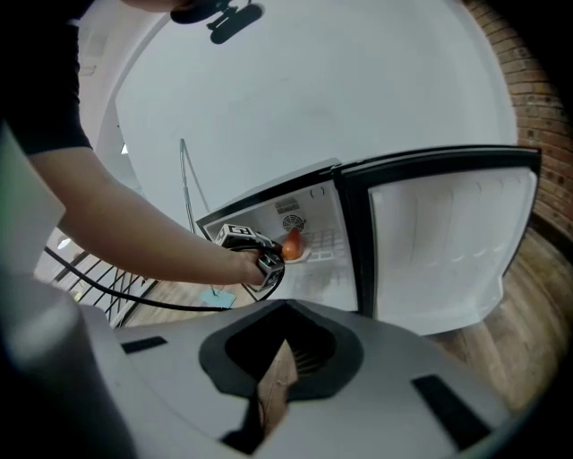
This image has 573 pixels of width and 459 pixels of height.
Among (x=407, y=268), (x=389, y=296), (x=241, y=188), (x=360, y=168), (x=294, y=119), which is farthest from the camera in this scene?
(x=241, y=188)

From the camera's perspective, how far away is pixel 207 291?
86.5 cm

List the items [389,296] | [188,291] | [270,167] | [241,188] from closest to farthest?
1. [389,296]
2. [270,167]
3. [241,188]
4. [188,291]

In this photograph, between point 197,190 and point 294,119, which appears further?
point 197,190

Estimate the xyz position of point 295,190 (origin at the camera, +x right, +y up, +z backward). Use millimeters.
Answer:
(14, 72, -238)

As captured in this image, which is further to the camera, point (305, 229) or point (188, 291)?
point (188, 291)

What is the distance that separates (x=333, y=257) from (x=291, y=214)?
23.4 cm

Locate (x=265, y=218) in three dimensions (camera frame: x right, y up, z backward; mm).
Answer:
(-89, 49, -544)

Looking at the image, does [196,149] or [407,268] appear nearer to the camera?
[407,268]

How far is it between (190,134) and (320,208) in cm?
84.2

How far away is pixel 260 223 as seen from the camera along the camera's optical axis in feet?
1.851

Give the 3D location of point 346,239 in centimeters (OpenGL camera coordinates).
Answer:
(12.0, -1.9, -26.0)

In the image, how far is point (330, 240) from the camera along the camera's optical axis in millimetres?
412

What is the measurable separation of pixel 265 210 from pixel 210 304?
28.39 inches

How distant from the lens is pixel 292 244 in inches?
15.78

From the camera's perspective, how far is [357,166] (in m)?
0.152

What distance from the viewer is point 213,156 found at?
63.3 cm

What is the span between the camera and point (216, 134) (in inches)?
22.44

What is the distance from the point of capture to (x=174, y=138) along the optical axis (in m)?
0.607

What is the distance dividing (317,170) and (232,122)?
62.5 centimetres

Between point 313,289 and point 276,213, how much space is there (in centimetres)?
31.5

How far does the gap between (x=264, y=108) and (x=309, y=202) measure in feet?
1.581

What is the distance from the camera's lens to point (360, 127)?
0.451m
